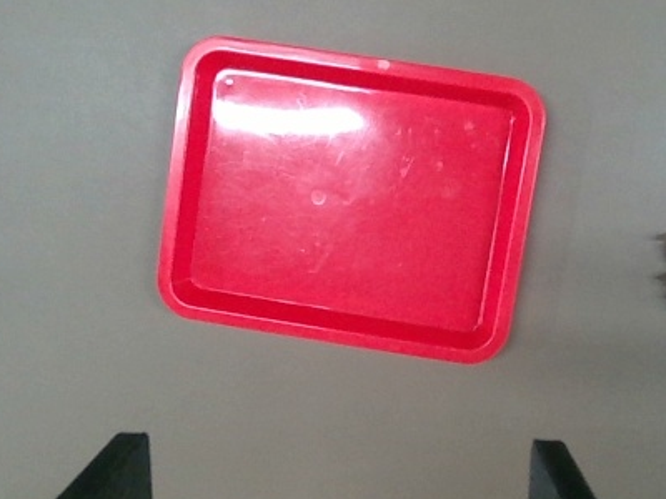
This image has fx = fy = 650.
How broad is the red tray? ~33.3 cm
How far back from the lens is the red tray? ~62.2 cm
